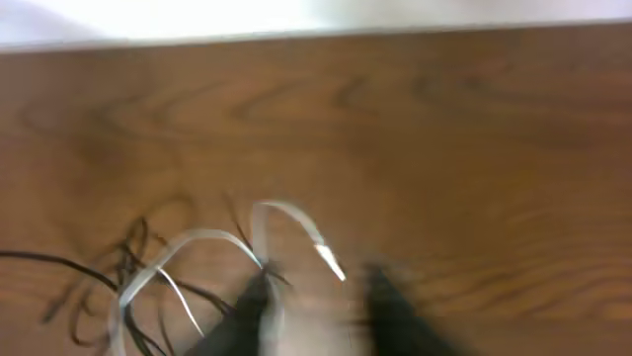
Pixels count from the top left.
> Depth difference? the spot at (112,40) vs. the spot at (459,307). Reply in plain English.
104 millimetres, approximately.
> Check whether the distance from the camera to the spot at (92,139) is below 200 millimetres.
nope
> Depth estimate for the spot at (507,144), please. Reply in plain English.
399 millimetres from the camera.
> So how far away from us is the spot at (571,216) in this picture? Reply in plain English.
The spot at (571,216) sits about 377 millimetres away.
